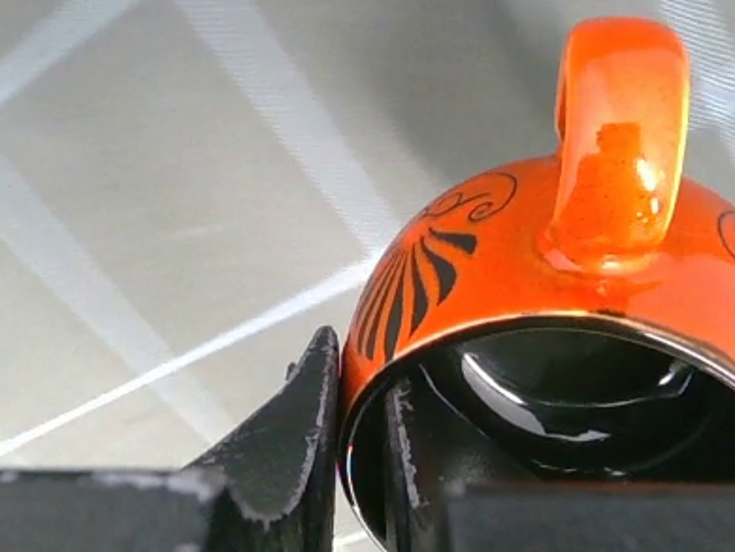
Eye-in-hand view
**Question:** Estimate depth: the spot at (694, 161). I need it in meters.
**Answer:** ~0.204 meters

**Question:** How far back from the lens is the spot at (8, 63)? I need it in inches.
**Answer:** ~8.8 inches

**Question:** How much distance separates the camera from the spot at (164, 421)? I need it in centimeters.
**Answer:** ~29.7 centimeters

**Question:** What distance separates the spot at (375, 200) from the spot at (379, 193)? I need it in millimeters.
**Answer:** ~3 millimeters

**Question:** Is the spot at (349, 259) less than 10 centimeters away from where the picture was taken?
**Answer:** No

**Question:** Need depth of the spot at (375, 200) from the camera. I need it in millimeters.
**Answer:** ~228 millimeters

